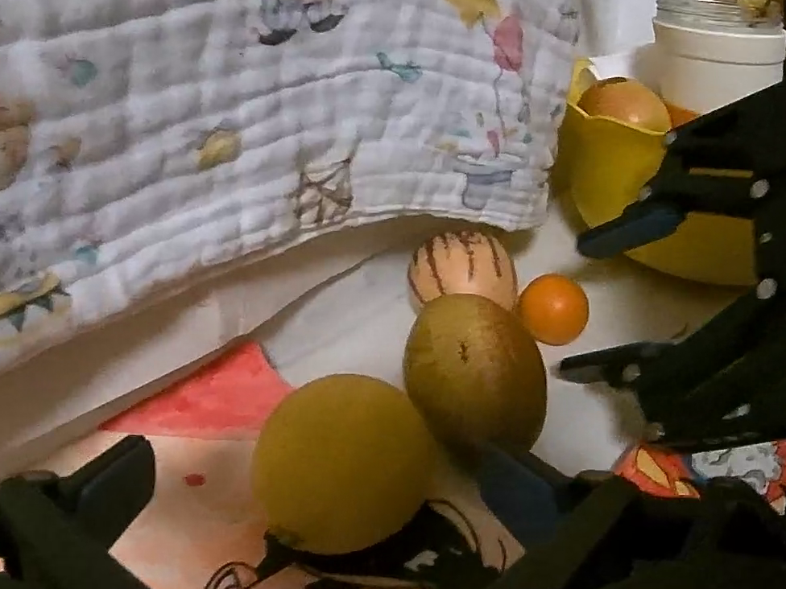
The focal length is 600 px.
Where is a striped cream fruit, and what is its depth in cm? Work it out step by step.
Location: (461, 265)
Edge pixels: (408, 269), (515, 271)
Apparent span = √((515 − 408)² + (271 − 269)²) = 107 px
Real span ≈ 5.1 cm
Depth = focal length × real span ÷ apparent span = 600 × 5.1 ÷ 107 = 28.6 cm
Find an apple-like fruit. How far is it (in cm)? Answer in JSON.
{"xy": [626, 105], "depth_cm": 28.3}
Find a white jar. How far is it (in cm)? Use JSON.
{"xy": [719, 52], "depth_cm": 24.0}
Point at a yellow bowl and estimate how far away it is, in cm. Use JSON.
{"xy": [610, 161], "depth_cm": 28.5}
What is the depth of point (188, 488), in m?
0.214
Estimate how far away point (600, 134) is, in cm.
27.9
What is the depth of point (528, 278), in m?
0.326
